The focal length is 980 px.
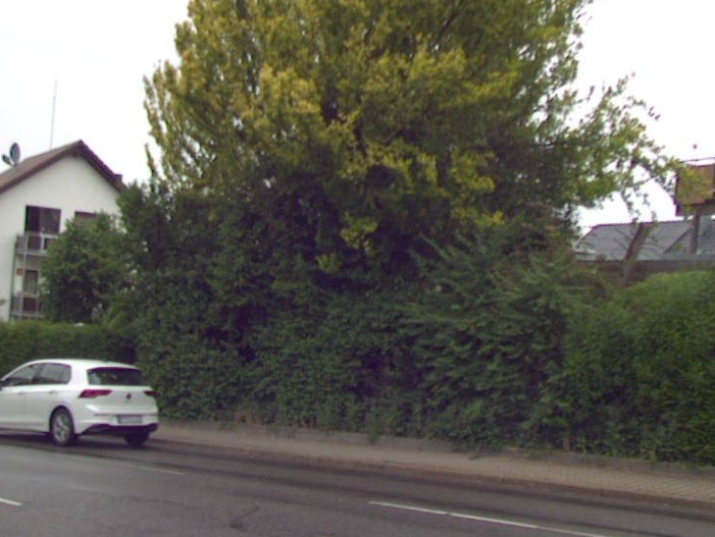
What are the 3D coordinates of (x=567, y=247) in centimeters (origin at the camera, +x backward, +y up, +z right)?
(-1641, 31, 338)

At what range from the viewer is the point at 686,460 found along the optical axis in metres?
13.7

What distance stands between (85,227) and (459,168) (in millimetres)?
27232

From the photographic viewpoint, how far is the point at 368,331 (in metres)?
17.6

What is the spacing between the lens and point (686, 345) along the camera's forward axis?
1382 cm

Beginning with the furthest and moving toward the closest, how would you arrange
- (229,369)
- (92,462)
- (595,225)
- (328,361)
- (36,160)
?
(36,160) → (229,369) → (328,361) → (595,225) → (92,462)

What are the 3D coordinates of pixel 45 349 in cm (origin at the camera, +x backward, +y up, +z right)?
(-2331, -194, -766)

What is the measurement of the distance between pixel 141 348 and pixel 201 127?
17.3 ft

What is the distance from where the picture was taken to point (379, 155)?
19.1m

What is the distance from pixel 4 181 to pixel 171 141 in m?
32.5

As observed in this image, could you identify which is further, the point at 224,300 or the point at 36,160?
the point at 36,160

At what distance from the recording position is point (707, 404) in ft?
44.8

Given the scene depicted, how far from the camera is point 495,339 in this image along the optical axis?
16.1 m

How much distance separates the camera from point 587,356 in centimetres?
1465

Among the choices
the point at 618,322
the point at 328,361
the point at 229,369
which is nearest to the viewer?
the point at 618,322

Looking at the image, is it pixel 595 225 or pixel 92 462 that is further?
pixel 595 225

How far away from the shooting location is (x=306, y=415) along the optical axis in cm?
1812

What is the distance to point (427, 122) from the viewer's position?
58.9 feet

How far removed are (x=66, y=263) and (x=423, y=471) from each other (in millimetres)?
27336

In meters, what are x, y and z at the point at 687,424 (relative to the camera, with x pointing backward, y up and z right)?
(-13.81, -2.08, 4.46)

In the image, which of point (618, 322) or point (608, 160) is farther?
point (608, 160)

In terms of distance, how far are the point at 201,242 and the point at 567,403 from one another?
346 inches

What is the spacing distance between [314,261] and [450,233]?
3.13 meters
